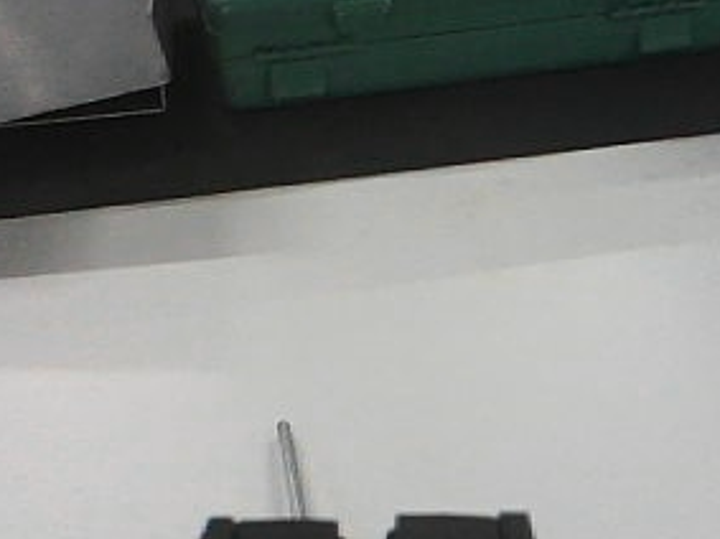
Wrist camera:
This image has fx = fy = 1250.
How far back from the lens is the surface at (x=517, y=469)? around 49.7 cm
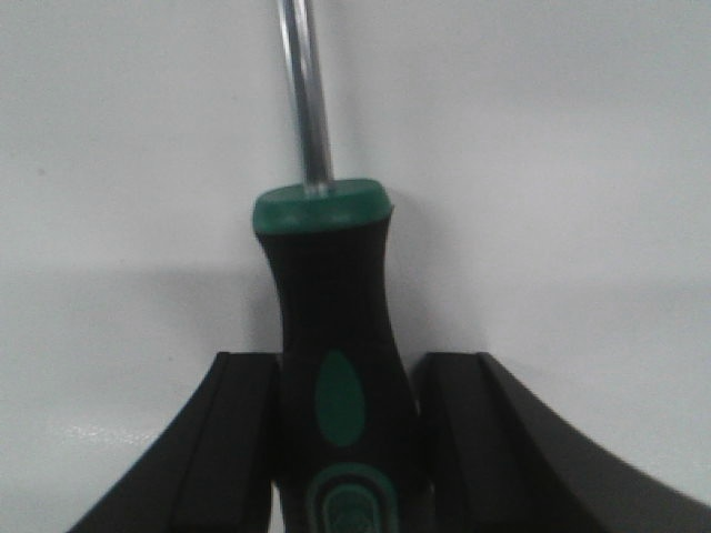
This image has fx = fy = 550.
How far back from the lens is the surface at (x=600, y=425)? around 12.5 cm
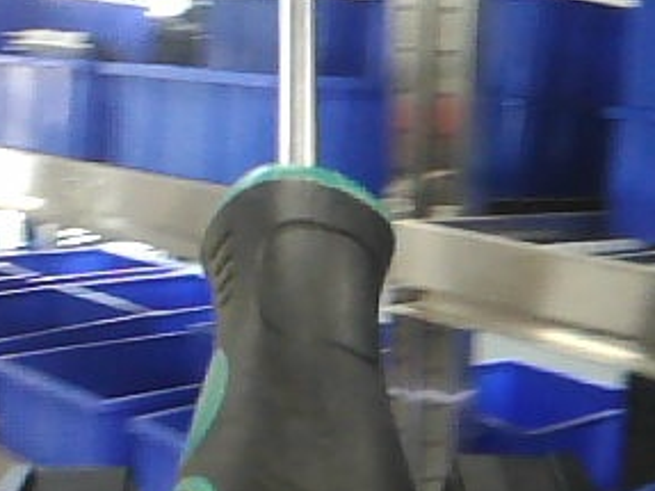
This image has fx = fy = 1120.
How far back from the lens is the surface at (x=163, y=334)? around 216.4 cm
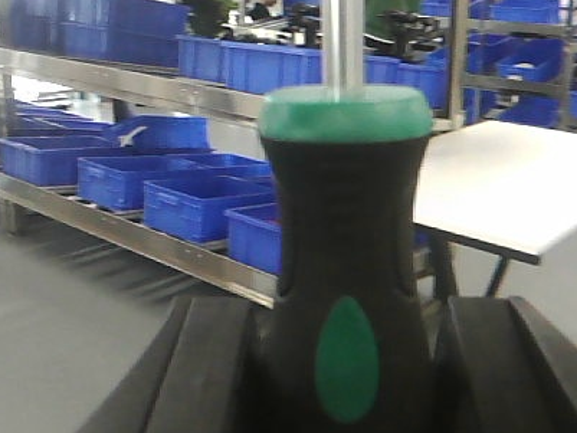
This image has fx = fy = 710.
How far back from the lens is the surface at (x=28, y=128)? around 328.9 cm
